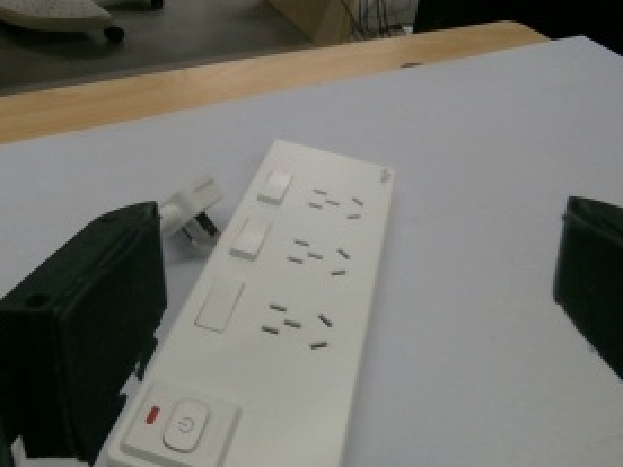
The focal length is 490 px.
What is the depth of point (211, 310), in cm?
22.7
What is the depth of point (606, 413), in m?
0.242
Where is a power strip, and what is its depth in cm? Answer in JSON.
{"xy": [240, 402], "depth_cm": 19.8}
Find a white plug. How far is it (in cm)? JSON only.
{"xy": [183, 208], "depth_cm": 26.0}
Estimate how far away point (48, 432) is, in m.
0.065
